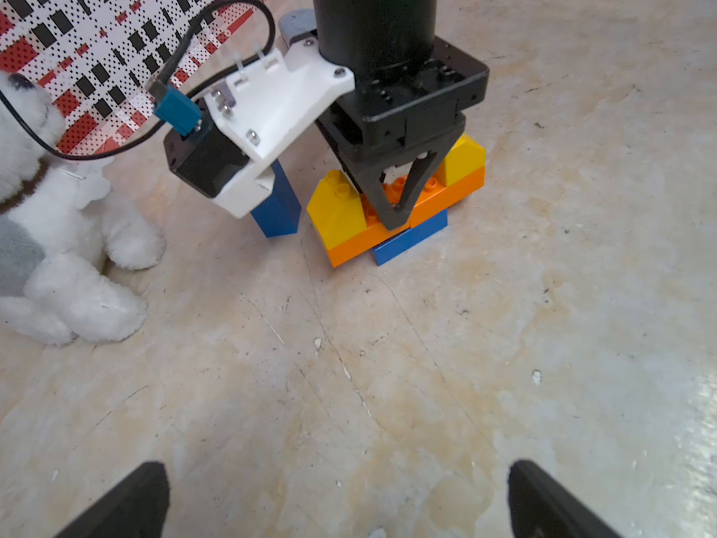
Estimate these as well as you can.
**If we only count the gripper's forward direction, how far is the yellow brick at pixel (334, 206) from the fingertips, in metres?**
Around 0.171 metres to go.

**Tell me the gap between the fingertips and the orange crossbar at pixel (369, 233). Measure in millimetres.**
176 millimetres from the fingertips.

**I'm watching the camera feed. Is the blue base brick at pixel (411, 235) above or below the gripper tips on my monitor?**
The blue base brick at pixel (411, 235) appears above the gripper tips in the photo.

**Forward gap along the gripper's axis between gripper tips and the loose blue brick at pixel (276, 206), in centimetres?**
Around 23.6 centimetres forward.

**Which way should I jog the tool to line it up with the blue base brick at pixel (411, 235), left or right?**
Right for the blue base brick at pixel (411, 235).

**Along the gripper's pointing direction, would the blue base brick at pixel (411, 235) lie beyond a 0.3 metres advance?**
no

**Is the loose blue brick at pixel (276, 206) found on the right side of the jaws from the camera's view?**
no

